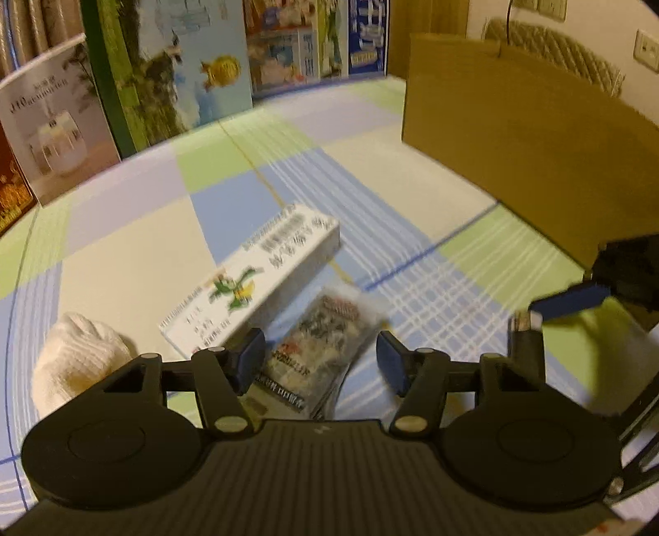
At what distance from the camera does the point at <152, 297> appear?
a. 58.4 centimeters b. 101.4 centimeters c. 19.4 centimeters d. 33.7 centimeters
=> c. 19.4 centimeters
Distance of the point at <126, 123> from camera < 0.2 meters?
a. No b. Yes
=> a. No
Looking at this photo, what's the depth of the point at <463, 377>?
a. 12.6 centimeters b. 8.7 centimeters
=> b. 8.7 centimeters
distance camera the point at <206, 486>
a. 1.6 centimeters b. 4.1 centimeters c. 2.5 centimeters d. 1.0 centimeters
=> b. 4.1 centimeters
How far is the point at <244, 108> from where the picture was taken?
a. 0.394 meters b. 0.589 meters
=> a. 0.394 meters
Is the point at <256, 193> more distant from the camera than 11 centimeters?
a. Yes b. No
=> a. Yes
